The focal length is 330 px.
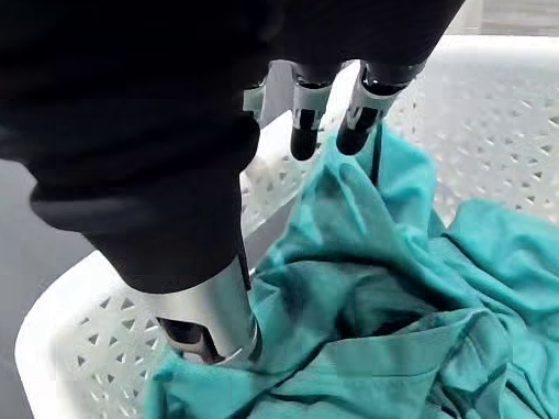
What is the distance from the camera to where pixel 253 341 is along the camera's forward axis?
95mm

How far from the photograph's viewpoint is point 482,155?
0.220 m

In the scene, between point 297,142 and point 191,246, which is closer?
point 191,246

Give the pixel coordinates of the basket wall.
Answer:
(59, 343)

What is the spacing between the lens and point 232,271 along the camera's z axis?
71mm

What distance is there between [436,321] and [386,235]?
0.162ft

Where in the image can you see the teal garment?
[411,332]

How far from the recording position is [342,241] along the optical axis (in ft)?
0.611

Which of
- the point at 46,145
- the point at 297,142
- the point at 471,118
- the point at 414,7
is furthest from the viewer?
the point at 471,118

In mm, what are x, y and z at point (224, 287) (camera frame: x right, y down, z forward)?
(-12, 17, 71)

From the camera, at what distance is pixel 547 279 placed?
0.596 feet

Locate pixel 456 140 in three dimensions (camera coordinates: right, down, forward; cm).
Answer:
(11.4, -4.4, 22.9)

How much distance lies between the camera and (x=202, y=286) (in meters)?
0.067

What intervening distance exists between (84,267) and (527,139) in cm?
24.0

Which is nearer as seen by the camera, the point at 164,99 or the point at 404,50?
the point at 164,99

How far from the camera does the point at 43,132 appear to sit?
0.137 ft

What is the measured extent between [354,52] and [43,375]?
0.469 feet

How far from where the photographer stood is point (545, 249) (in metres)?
0.189

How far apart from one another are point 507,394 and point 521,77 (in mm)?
162
